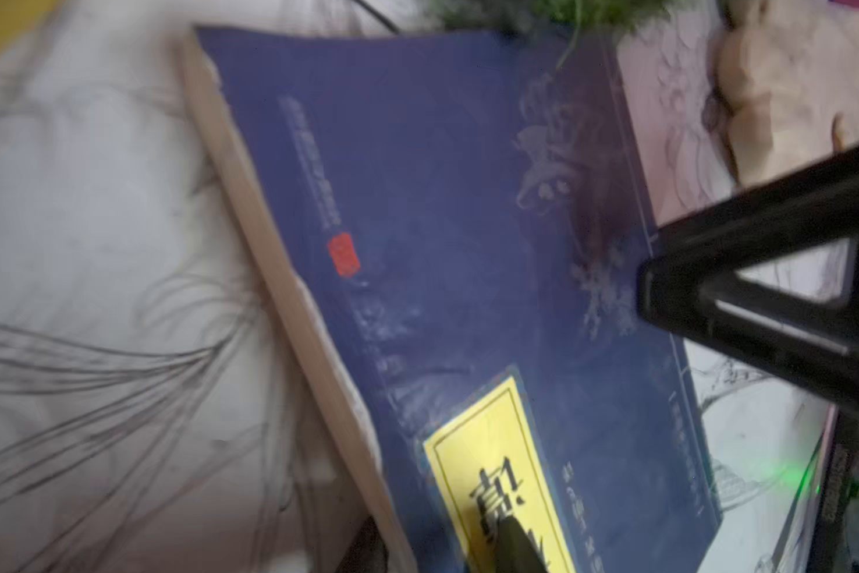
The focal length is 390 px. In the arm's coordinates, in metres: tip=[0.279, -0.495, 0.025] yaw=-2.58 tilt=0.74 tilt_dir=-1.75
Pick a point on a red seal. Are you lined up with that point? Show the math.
Red seal: at (344, 253)
Spot straight below the gripper: (445, 537)
Gap right in the picture ~ -0.028 m
Gap up in the picture ~ 0.061 m
Picture right, in the arm's axes = (cos(yaw), sin(yaw)) = (cos(-2.58), sin(-2.58)) = (-0.846, -0.533)
Picture up, in the arm's axes = (-sin(yaw), cos(yaw)) = (0.533, -0.846)
Move = gap right * picture right + gap up * picture up = -0.028 * (-0.846, -0.533) + 0.061 * (0.533, -0.846) = (0.056, -0.037) m
Target = tip + move = (0.279, -0.495) + (0.056, -0.037) = (0.335, -0.532) m
Distance to move = sqrt(0.056**2 + (-0.037)**2) = 0.067 m
Lined up (within 0.02 m)? 0.067 >= 0.02, so no
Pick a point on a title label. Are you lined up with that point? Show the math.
Title label: at (479, 445)
Spot straight below the gripper: (445, 537)
Gap right in the picture ~ 0.005 m
Gap up in the picture ~ 0.022 m
Picture right, in the arm's axes = (cos(yaw), sin(yaw)) = (cos(-2.58), sin(-2.58)) = (-0.846, -0.533)
Picture up, in the arm's axes = (-sin(yaw), cos(yaw)) = (0.533, -0.846)
Move = gap right * picture right + gap up * picture up = 0.005 * (-0.846, -0.533) + 0.022 * (0.533, -0.846) = (0.007, -0.021) m
Target = tip + move = (0.279, -0.495) + (0.007, -0.021) = (0.286, -0.516) m
Distance to move = sqrt(0.007**2 + (-0.021)**2) = 0.022 m
Lined up (within 0.02 m)? 0.022 >= 0.02, so no
